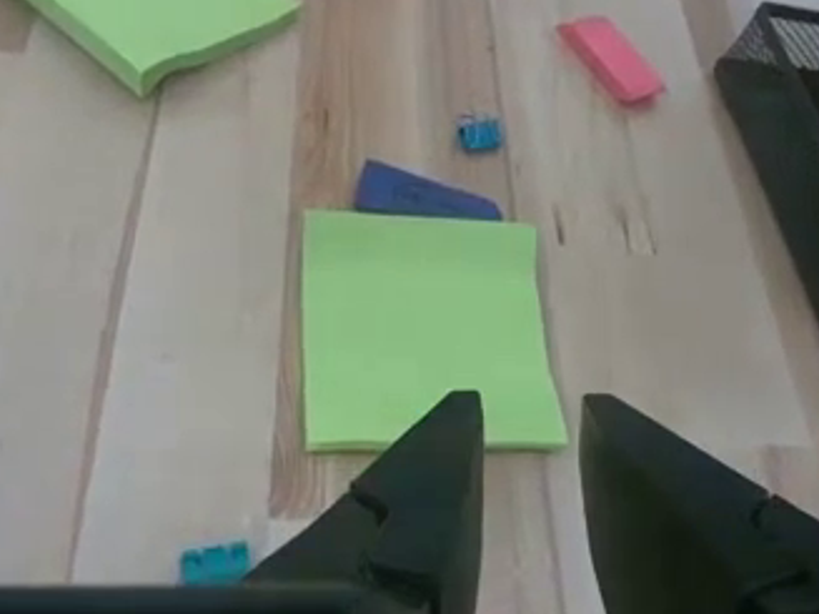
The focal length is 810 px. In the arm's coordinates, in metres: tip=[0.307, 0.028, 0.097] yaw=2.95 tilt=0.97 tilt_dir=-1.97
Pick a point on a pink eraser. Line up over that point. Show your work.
Pink eraser: pixel (592, 36)
Where the gripper would land: (368, 600)
Offset right in the image ≈ 0.078 m
Offset up in the image ≈ 0.231 m
Image right, in the arm's axes = (cos(yaw), sin(yaw)) = (cos(2.95), sin(2.95)) = (-0.982, 0.190)
Image up, in the arm's axes = (-sin(yaw), cos(yaw)) = (-0.190, -0.982)
Move = offset right × image right + offset up × image up = 0.078 × (-0.982, 0.190) + 0.231 × (-0.190, -0.982) = (-0.120, -0.212) m
Goal = tip + move = (0.307, 0.028) + (-0.120, -0.212) = (0.187, -0.184) m
Distance to move = √((-0.120)² + (-0.212)²) = 0.244 m
Lined up before the move (within 0.02 m)? 0.244 ≥ 0.02, so no
